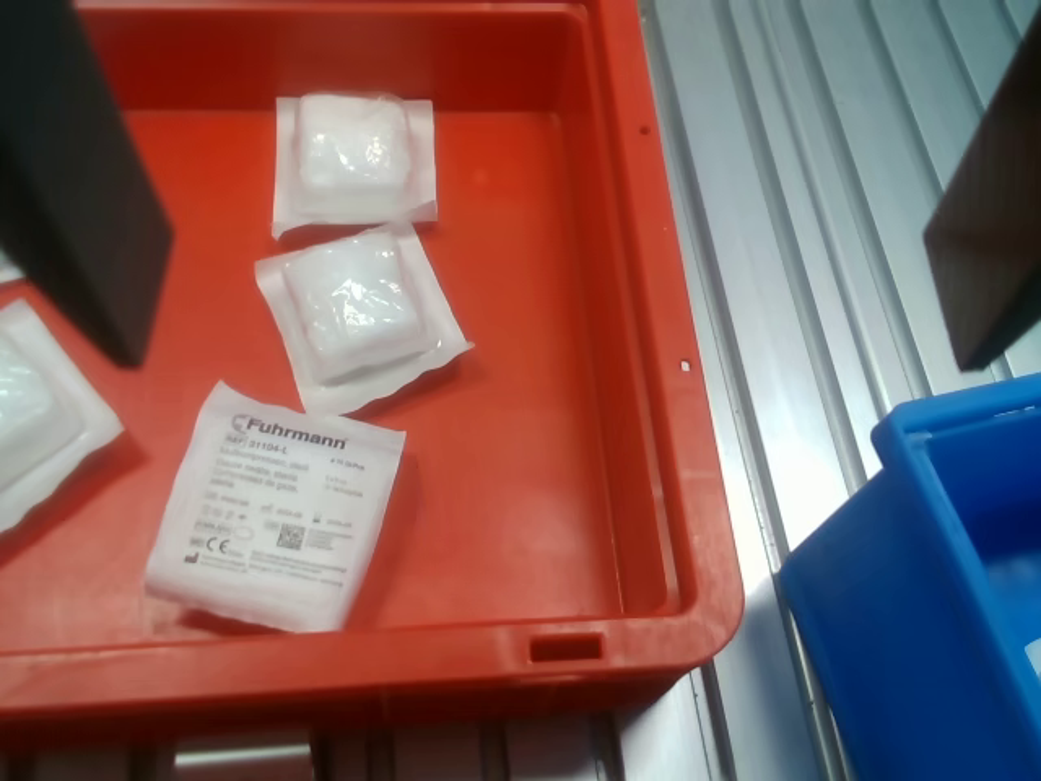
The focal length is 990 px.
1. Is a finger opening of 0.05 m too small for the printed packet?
yes
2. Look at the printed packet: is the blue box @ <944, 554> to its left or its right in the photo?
right
